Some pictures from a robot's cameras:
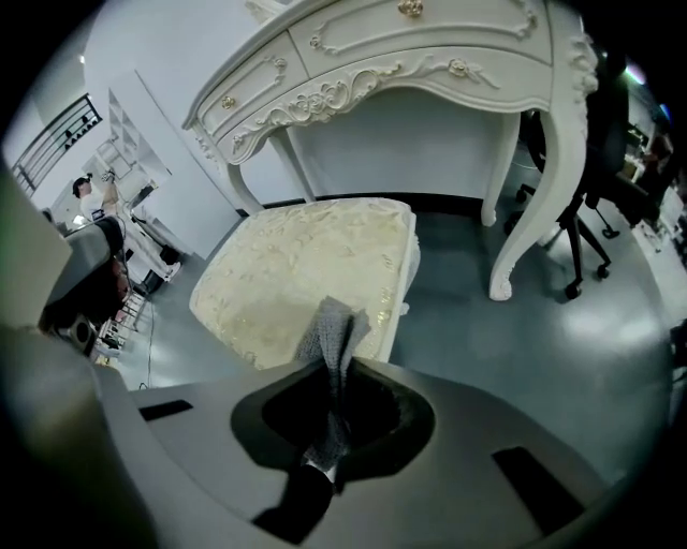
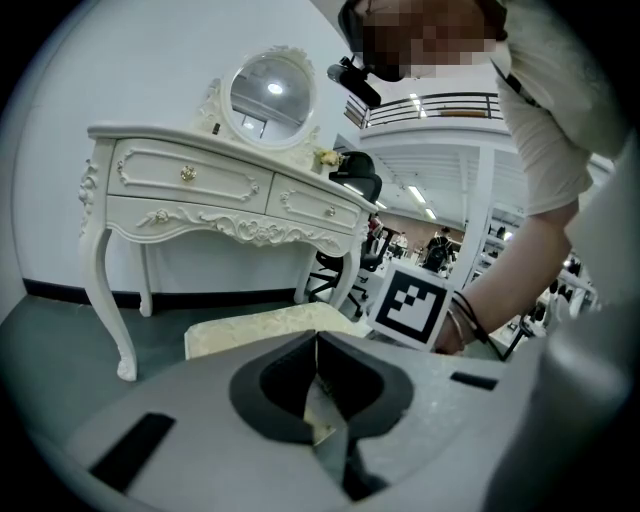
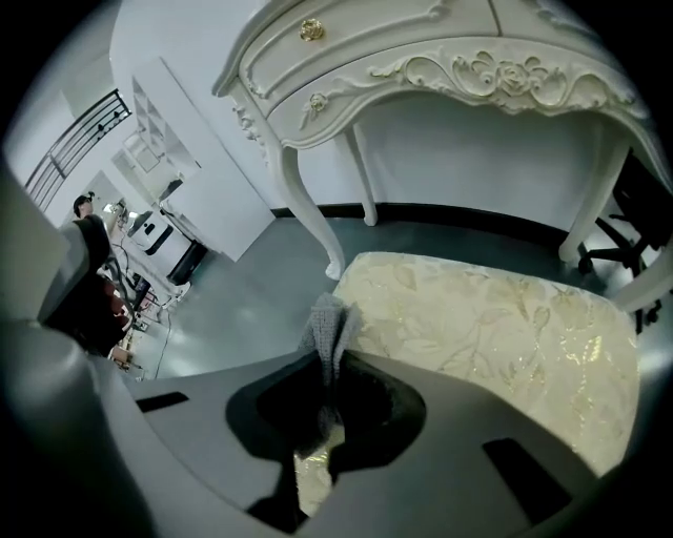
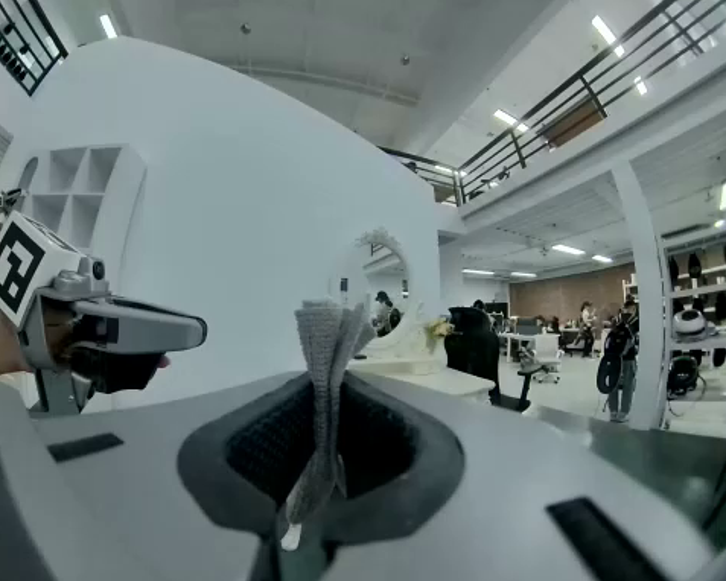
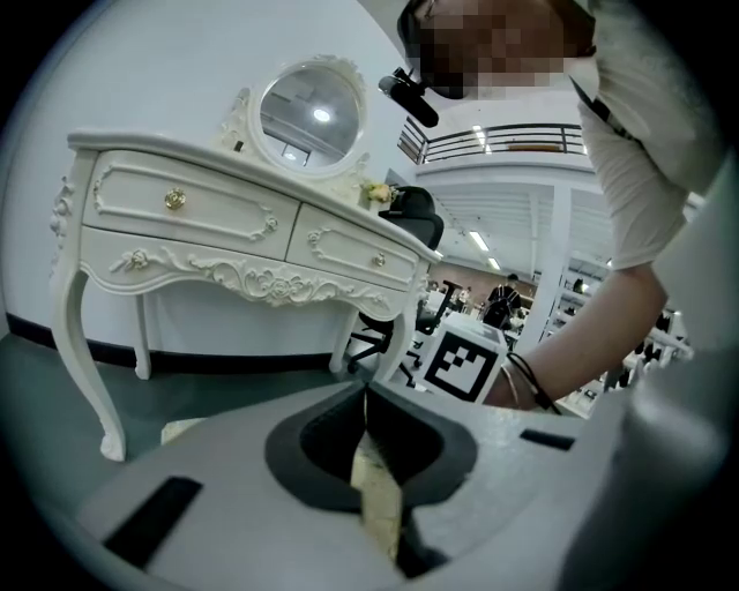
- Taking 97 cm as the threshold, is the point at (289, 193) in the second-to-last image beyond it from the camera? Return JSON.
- {"result": true}
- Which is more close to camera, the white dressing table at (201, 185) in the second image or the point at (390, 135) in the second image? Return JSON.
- {"result": "white dressing table at (201, 185) in the second image"}
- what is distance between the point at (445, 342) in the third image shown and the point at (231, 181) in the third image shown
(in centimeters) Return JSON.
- {"result_cm": 156.8}
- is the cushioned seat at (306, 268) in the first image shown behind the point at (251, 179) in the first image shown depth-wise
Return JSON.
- {"result": false}
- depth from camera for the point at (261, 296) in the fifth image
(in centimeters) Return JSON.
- {"result_cm": 29.9}
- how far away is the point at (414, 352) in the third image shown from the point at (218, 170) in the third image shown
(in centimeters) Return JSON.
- {"result_cm": 157.4}
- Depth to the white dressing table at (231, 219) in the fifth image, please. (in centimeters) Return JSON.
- {"result_cm": 22.9}
